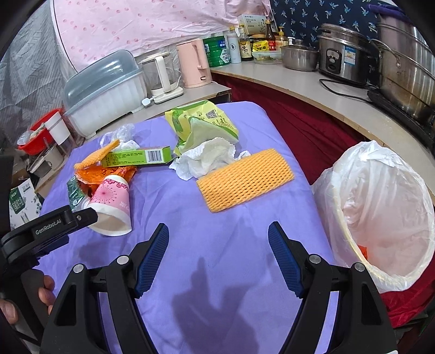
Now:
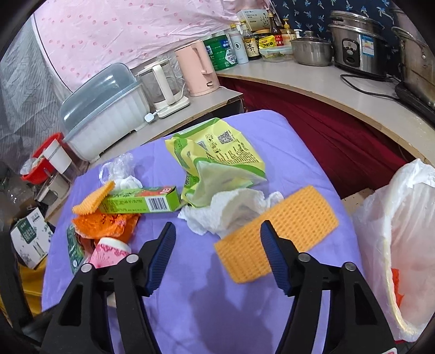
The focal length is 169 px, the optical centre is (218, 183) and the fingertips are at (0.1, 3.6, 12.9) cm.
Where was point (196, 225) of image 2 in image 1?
[183, 172]
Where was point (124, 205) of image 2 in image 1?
[125, 157]
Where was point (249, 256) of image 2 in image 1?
[222, 191]
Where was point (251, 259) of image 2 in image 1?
[224, 193]
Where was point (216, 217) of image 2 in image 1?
[200, 158]
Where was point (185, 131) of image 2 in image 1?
[181, 107]
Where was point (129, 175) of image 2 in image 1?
[129, 140]
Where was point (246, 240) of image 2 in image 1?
[221, 179]
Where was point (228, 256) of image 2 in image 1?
[207, 189]
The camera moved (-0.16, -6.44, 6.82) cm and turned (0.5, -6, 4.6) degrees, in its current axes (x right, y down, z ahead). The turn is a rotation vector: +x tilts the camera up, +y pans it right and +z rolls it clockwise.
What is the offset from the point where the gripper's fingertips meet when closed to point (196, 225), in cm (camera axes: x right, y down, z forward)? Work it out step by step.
Match in image 1: (183, 172)
Lens distortion: small
Corrected for the turn = (183, 172) rotated by (-0.5, 6, -4.6) degrees = (200, 176)
Disparity in y = 176 − 225 = -49 px
Pixels from centre = 176 − 183 = -7 px
Depth = (focal length × move down − pixels from centre × move ahead) ÷ disparity = (169 × (-6.44) − (-7) × 6.82) ÷ (-49) = (-1088.36 − (-47.74)) ÷ (-49) = -1040.62 ÷ (-49) = 21.2 cm
Right of the camera ≈ -2.9 cm
Down from the camera ≈ 5.5 cm
From the fingertips = (right, down, depth) − fingertips = (-2.9, 5.5, 21.2) − (0.1, 3.6, 12.9) = (-3.0, 1.9, 8.3) cm
Between the fingers? no
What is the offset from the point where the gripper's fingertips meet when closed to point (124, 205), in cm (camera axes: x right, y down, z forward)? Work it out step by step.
Match in image 1: (125, 157)
Lens distortion: too large to triangulate
Depth ≈ 22.8 cm
Right of the camera ≈ -14.5 cm
Down from the camera ≈ 3.4 cm
From the fingertips = (right, down, depth) − fingertips = (-14.5, 3.4, 22.8) − (0.1, 3.6, 12.9) = (-14.6, -0.2, 9.9) cm
Between the fingers? no
